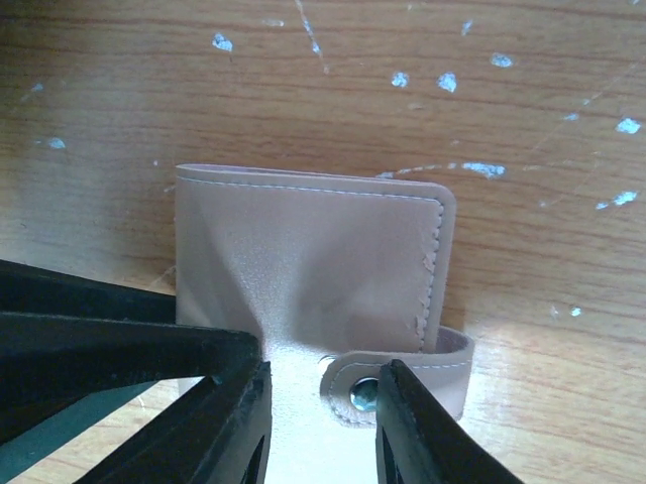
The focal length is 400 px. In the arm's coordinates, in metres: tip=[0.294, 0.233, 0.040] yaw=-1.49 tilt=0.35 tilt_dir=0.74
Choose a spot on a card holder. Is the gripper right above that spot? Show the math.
Card holder: at (326, 266)
Spot straight below the gripper: (330, 370)
Offset right in the image ≈ -0.002 m
Offset up in the image ≈ 0.023 m
Image right, in the arm's axes = (cos(yaw), sin(yaw)) = (cos(-1.49), sin(-1.49)) = (0.081, -0.997)
Image up, in the arm's axes = (-sin(yaw), cos(yaw)) = (0.997, 0.081)
Move = offset right * image right + offset up * image up = -0.002 * (0.081, -0.997) + 0.023 * (0.997, 0.081) = (0.023, 0.004) m
New position = tip + move = (0.294, 0.233) + (0.023, 0.004) = (0.317, 0.237) m
Distance to move = sqrt(0.023^2 + 0.004^2) = 0.023 m
Lined up (within 0.02 m)? 0.023 >= 0.02, so no
